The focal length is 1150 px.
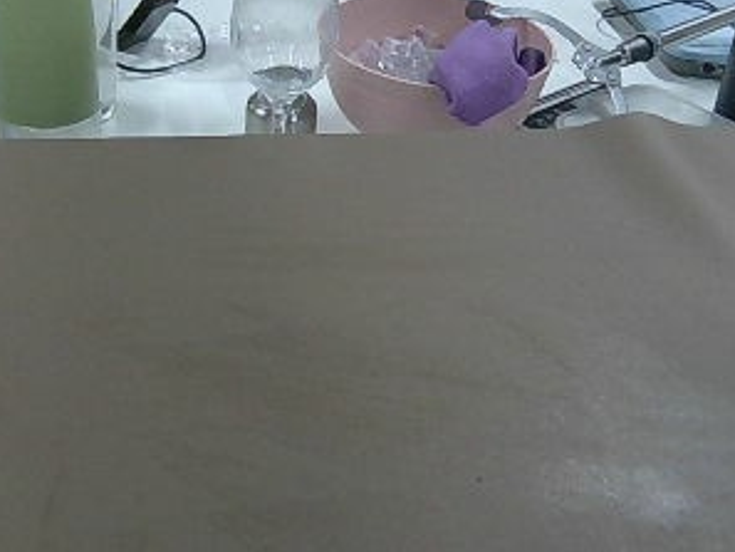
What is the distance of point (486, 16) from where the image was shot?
947 mm

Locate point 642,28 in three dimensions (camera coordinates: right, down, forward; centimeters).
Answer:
(28.8, -25.9, 117.9)

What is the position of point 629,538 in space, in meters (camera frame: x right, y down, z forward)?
(0.113, 0.112, 0.502)

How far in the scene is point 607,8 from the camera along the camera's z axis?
126.5 centimetres

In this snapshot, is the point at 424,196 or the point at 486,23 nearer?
the point at 424,196

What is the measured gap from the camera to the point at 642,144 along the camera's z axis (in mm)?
783

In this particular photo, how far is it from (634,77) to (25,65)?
0.613 m

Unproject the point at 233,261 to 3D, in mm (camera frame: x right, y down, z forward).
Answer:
(-73, -9, 642)

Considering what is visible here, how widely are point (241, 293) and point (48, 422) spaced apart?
0.128 metres

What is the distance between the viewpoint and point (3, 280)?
24.02 inches

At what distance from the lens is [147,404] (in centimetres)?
54.4

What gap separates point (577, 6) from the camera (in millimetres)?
1275

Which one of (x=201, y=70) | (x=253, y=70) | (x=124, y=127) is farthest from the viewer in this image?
(x=201, y=70)

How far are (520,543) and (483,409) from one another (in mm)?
81

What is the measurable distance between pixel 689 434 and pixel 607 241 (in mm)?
165

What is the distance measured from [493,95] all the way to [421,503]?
1.330 ft

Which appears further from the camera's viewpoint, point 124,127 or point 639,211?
point 124,127

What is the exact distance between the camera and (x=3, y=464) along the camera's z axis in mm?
508

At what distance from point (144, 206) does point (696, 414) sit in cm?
32.9

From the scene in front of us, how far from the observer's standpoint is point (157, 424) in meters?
0.535

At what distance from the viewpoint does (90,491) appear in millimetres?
500

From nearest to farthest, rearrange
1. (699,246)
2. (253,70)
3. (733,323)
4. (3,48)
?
(733,323) < (699,246) < (3,48) < (253,70)

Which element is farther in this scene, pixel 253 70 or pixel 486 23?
pixel 486 23
